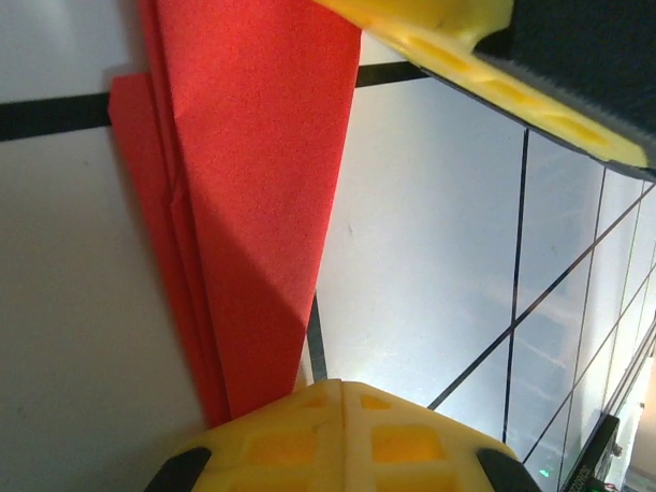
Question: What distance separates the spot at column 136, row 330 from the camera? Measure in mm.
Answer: 63 mm.

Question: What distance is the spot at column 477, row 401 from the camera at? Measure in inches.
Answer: I'd say 6.3 in.

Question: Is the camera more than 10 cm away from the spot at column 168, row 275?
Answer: no

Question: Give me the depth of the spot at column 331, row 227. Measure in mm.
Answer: I'd say 87 mm.

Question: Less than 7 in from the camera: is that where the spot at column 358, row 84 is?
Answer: yes

